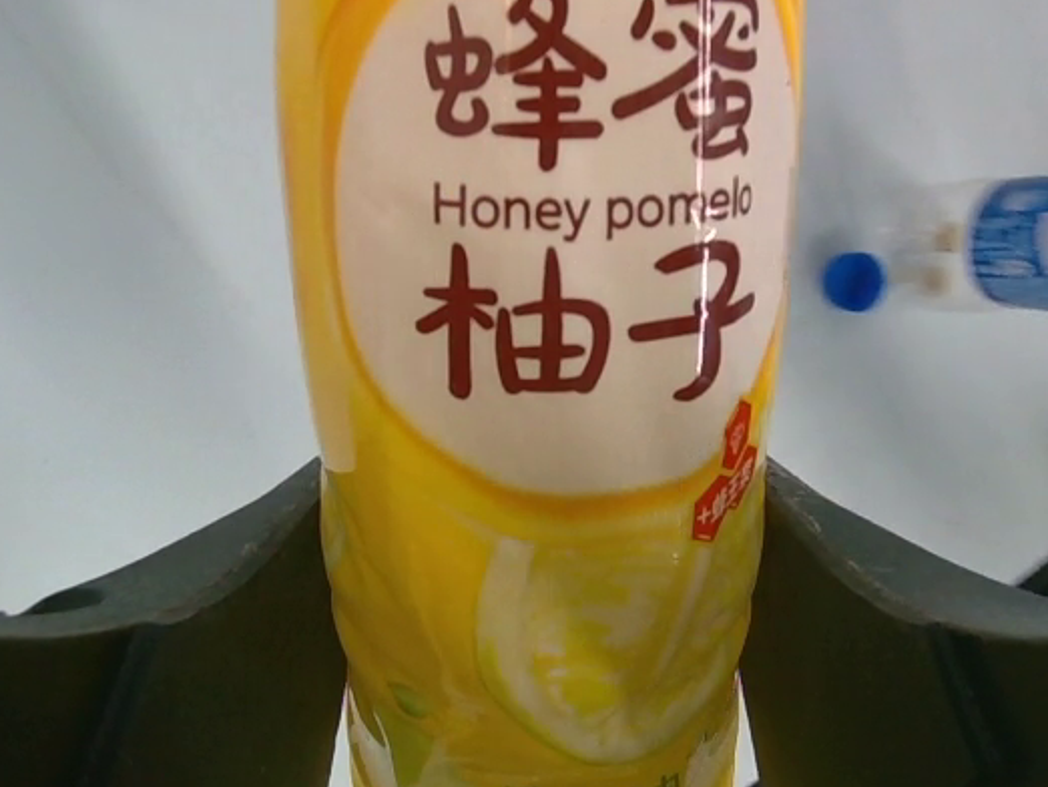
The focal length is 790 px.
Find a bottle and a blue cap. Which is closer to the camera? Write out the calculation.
Bottle: pixel (539, 61), depth ≈ 6.7 cm
Blue cap: pixel (856, 278), depth ≈ 39.8 cm
Depths: 6.7 < 39.8
Closer: bottle
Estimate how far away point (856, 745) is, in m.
0.079
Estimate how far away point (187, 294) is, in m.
0.323
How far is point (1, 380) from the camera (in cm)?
30.8
